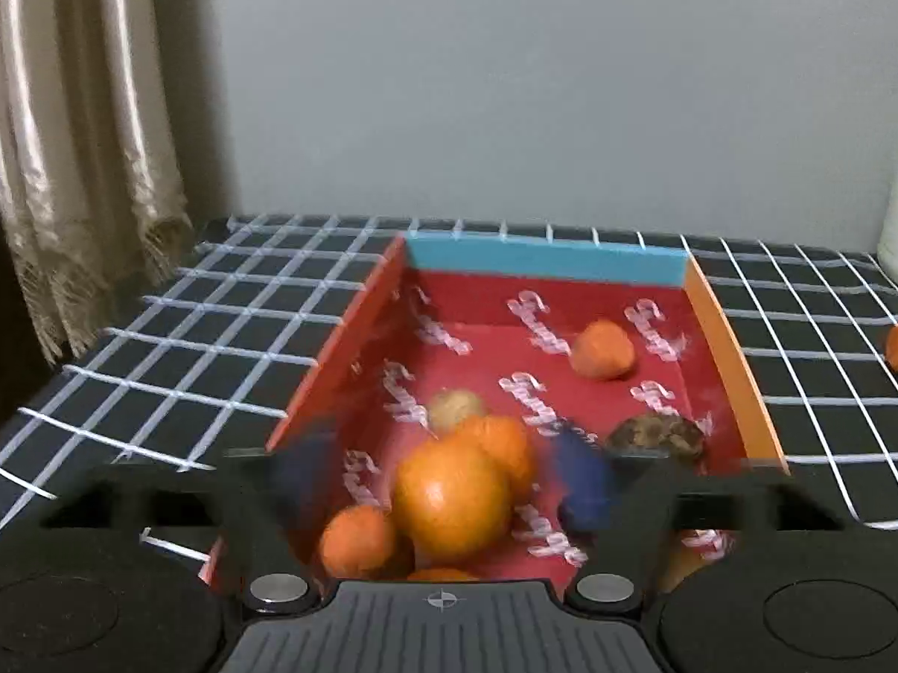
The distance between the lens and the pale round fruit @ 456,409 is 23 centimeters.
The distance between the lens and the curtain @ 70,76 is 44 centimeters.
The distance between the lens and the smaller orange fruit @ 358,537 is 17 centimeters.
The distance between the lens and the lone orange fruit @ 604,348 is 27 centimeters.
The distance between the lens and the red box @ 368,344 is 26 centimeters.
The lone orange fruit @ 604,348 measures 3 centimeters across.
